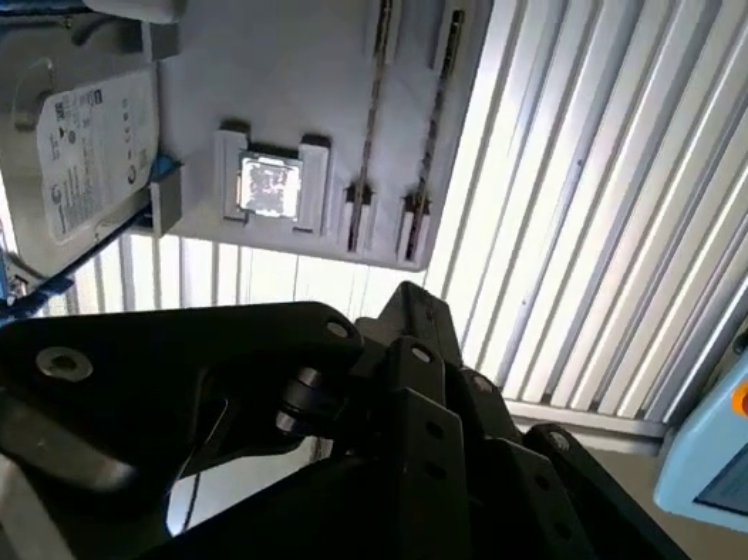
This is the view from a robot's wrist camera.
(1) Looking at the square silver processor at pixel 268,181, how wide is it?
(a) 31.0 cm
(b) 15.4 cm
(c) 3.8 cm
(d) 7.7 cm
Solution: c
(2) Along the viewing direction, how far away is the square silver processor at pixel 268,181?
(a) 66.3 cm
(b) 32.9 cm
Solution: b
